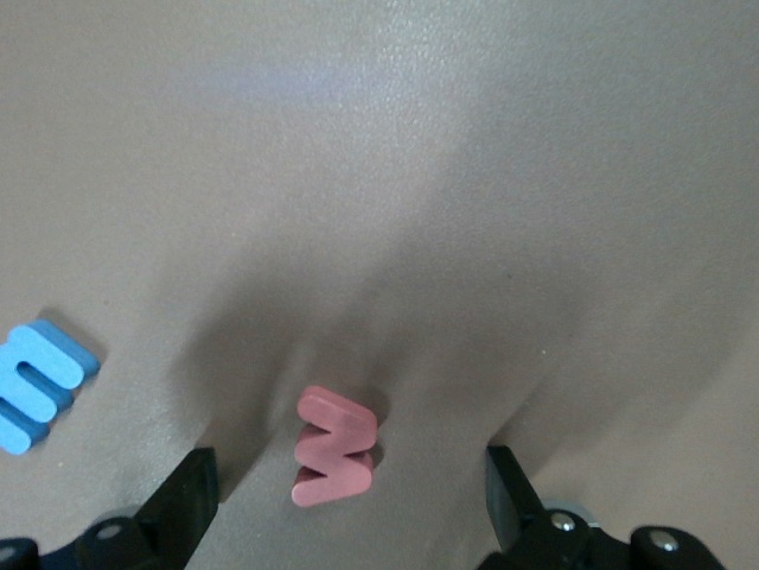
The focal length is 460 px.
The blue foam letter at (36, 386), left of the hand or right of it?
left
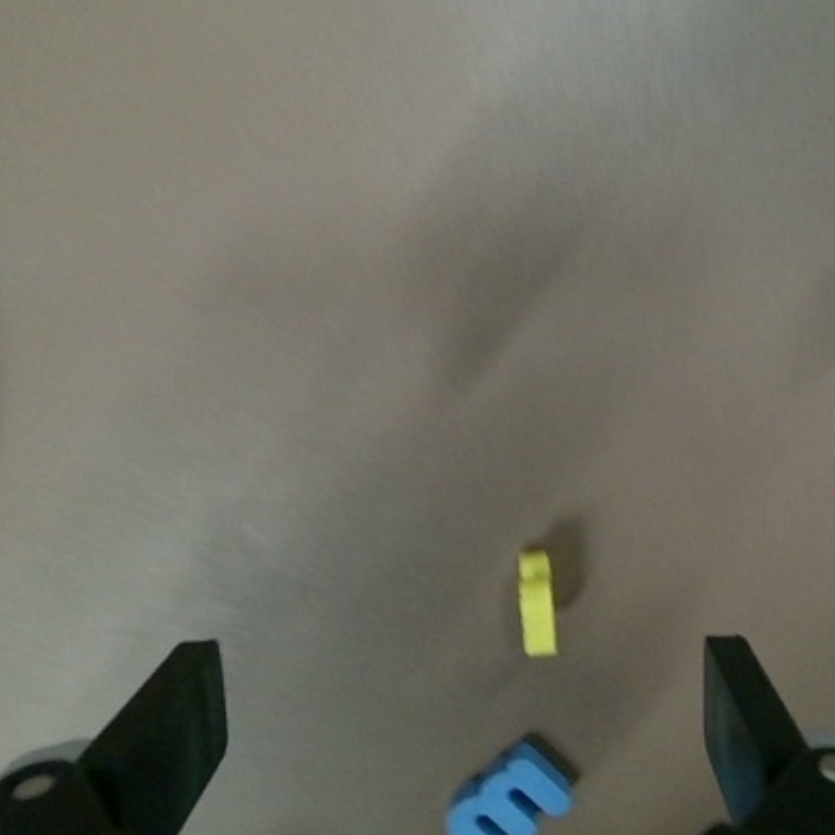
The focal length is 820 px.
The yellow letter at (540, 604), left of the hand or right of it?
right
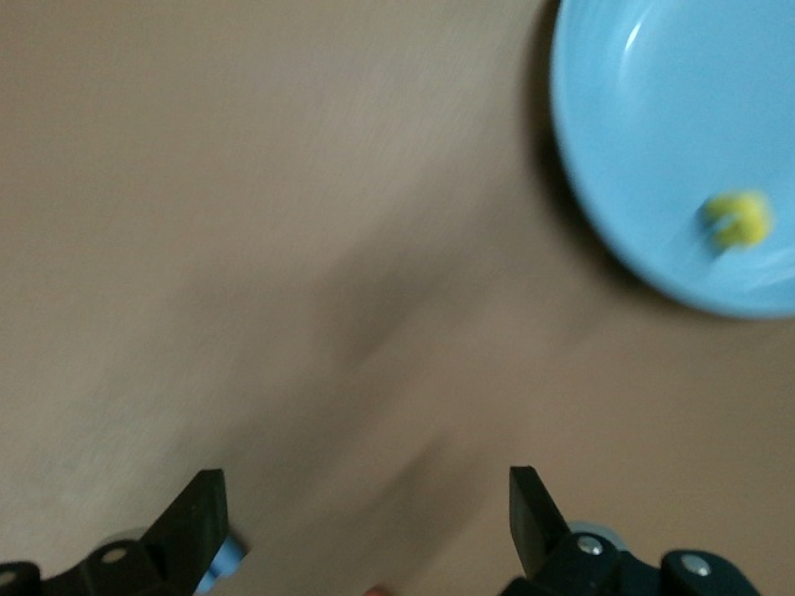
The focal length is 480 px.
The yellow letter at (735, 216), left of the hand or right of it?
right
